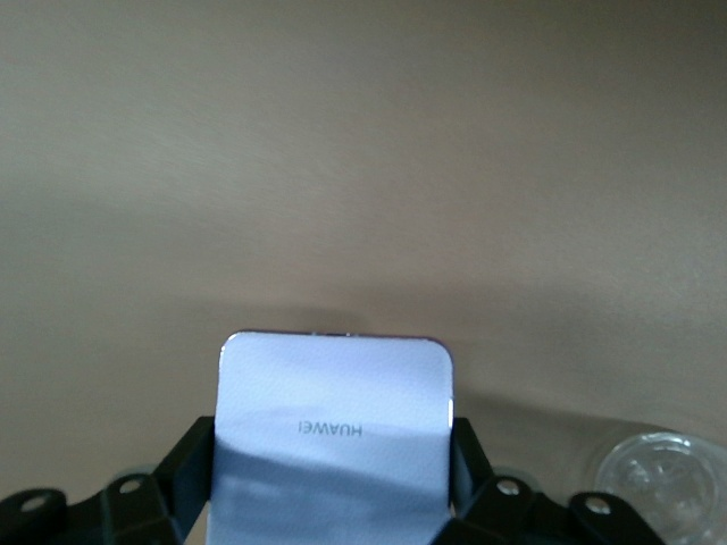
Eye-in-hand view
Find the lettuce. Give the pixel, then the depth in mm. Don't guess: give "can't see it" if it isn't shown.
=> can't see it
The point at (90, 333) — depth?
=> 205 millimetres
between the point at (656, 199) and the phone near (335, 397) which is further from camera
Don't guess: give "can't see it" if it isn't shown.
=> the point at (656, 199)
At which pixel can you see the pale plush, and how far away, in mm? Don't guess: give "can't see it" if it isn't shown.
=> can't see it
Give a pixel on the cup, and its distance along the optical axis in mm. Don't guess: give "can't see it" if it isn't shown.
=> (661, 475), 195 millimetres
